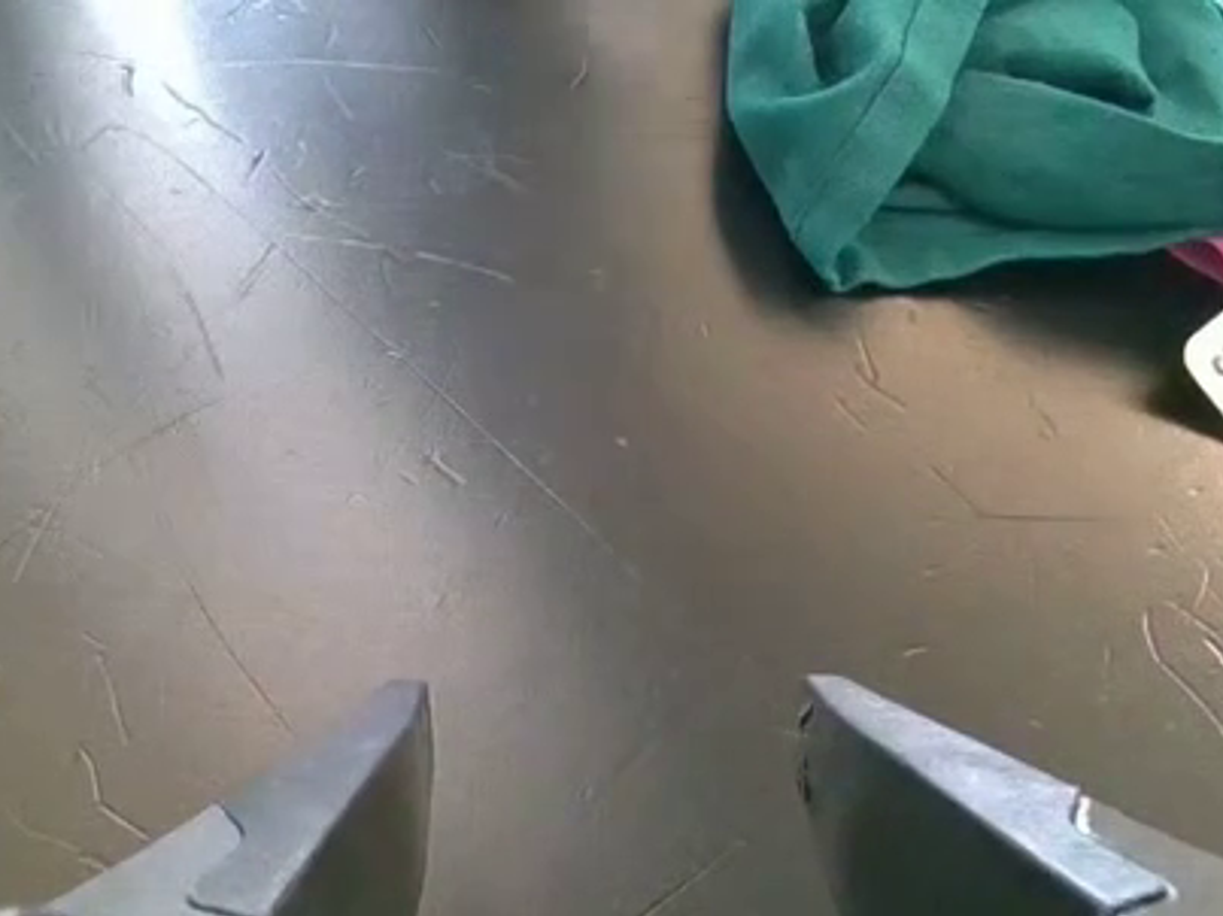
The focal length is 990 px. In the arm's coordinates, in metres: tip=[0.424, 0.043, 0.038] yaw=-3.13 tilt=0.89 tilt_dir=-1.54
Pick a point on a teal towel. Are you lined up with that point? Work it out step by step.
Teal towel: at (978, 134)
Going straight down, the gripper lands at: (614, 818)
Gap right in the picture ≈ 0.075 m
Gap up in the picture ≈ 0.125 m
Picture right, in the arm's axes = (cos(yaw), sin(yaw)) = (cos(-3.13), sin(-3.13)) = (-1.000, -0.012)
Picture up, in the arm's axes = (-sin(yaw), cos(yaw)) = (0.012, -1.000)
Move = gap right · picture right + gap up · picture up = 0.075 · (-1.000, -0.012) + 0.125 · (0.012, -1.000) = (-0.073, -0.126) m
Target = tip + move = (0.424, 0.043) + (-0.073, -0.126) = (0.351, -0.083) m
Distance to move = √((-0.073)² + (-0.126)²) = 0.146 m
Lined up (within 0.02 m)? 0.146 ≥ 0.02, so no
